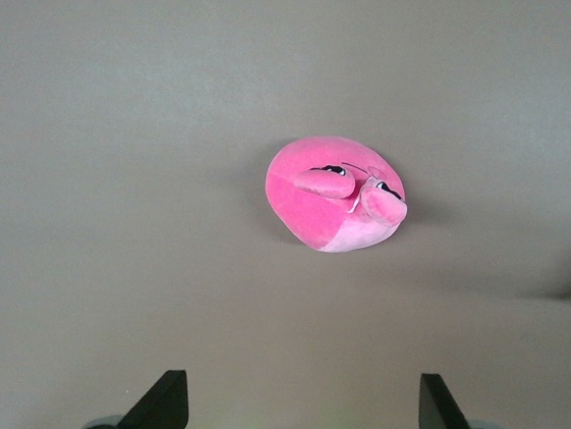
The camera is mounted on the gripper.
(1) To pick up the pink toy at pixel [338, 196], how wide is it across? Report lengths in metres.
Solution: Around 0.166 meters
